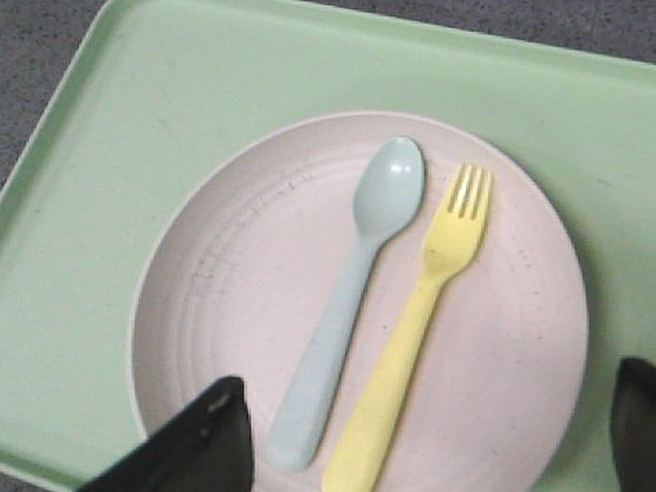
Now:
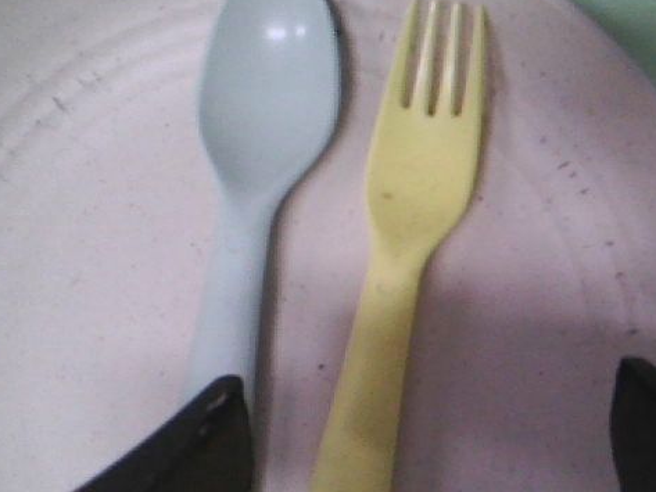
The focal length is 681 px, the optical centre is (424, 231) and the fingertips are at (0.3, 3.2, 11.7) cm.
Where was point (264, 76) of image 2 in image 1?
[386, 187]
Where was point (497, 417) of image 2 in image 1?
[466, 368]
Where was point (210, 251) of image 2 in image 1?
[344, 262]
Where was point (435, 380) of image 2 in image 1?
[438, 344]
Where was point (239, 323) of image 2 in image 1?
[351, 297]
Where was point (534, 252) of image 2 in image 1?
[499, 291]
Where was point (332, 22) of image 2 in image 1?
[422, 168]
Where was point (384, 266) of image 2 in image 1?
[424, 282]
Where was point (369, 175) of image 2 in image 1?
[425, 240]
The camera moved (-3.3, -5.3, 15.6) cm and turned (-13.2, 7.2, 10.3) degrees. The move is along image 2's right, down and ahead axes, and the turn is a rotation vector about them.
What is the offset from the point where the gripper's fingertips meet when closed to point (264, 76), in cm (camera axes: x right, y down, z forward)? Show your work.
Same point in image 1: (386, 187)
Lens distortion: small
Without the rotation = (386, 187) rotated by (13.2, -7.2, -10.3) degrees = (273, 39)
Disparity in y = 39 - 76 = -37 px
Pixels from centre = 39 - 231 = -192 px
Depth = (focal length * move down - pixels from centre * move ahead) / disparity = (681 * (-5.3) - (-192) * 15.6) / (-37) = (-3609.3 - (-2995.2)) / (-37) = -614.1 / (-37) = 16.6 cm
Right of the camera = (x - centre x) * depth / focal length = (264 - 424) * 16.6 / 681 = -3.9 cm
Down from the camera = (y - centre y) * depth / focal length = (76 - 231) * 16.6 / 681 = -3.8 cm
From the fingertips = (right, down, depth) - fingertips = (-3.9, -3.8, 16.6) - (0.3, 3.2, 11.7) = (-4.2, -7.0, 4.9) cm
Would the fingertips close on that exact spot? no
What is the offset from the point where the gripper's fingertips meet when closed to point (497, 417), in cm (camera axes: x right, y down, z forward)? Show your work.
Same point in image 1: (466, 368)
Lens distortion: small
Without the rotation = (466, 368) rotated by (13.2, -7.2, -10.3) degrees = (390, 208)
Disparity in y = 208 - 417 = -209 px
Pixels from centre = 208 - 231 = -23 px
Depth = (focal length * move down - pixels from centre * move ahead) / disparity = (681 * (-5.3) - (-23) * 15.6) / (-209) = (-3609.3 - (-358.8)) / (-209) = -3250.5 / (-209) = 15.6 cm
Right of the camera = (x - centre x) * depth / focal length = (497 - 424) * 15.6 / 681 = 1.7 cm
Down from the camera = (y - centre y) * depth / focal length = (417 - 231) * 15.6 / 681 = 4.3 cm
From the fingertips = (right, down, depth) - fingertips = (1.7, 4.3, 15.6) - (0.3, 3.2, 11.7) = (1.4, 1.1, 3.9) cm
Would the fingertips close on that exact spot? no
